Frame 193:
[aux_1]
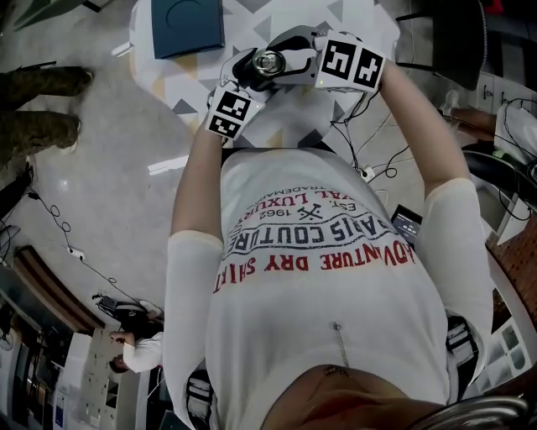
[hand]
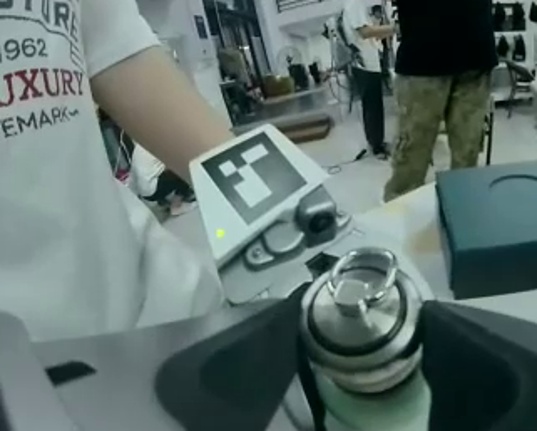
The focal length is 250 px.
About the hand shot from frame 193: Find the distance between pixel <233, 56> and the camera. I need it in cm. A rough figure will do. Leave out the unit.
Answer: 498
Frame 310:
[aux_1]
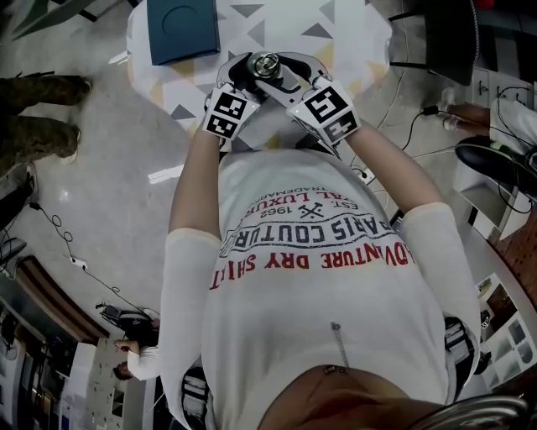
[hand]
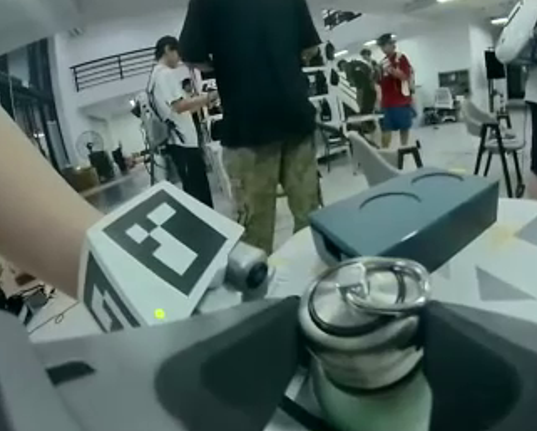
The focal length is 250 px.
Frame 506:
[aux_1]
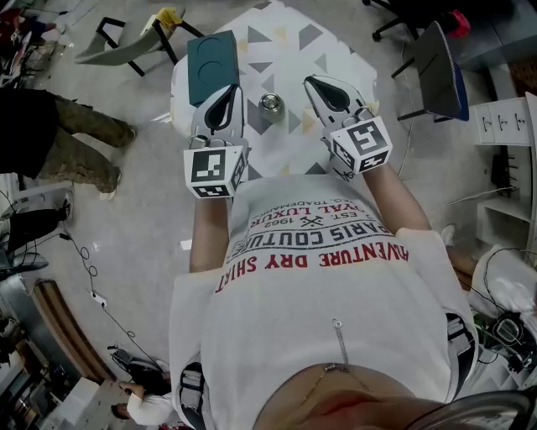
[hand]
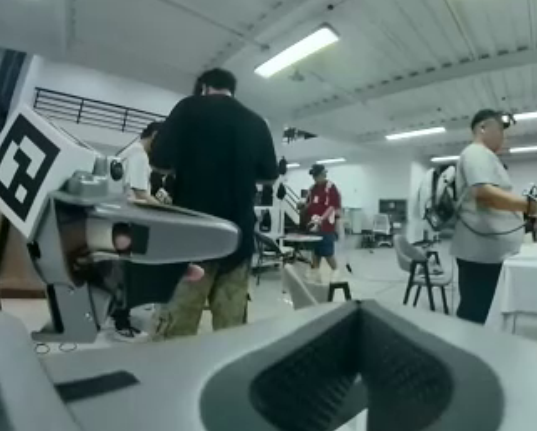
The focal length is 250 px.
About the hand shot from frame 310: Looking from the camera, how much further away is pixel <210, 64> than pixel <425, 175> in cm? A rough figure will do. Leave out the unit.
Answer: 67
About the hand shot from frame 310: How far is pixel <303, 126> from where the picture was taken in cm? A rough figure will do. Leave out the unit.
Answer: 106
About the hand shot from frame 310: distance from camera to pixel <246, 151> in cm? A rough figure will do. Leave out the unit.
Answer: 108
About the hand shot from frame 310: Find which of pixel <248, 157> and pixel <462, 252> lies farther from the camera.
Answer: pixel <248, 157>
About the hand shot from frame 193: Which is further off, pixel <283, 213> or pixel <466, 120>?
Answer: pixel <466, 120>
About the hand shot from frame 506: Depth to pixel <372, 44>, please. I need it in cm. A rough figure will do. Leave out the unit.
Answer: 226
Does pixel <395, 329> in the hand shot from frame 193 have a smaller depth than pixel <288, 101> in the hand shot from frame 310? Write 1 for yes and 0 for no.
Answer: 1
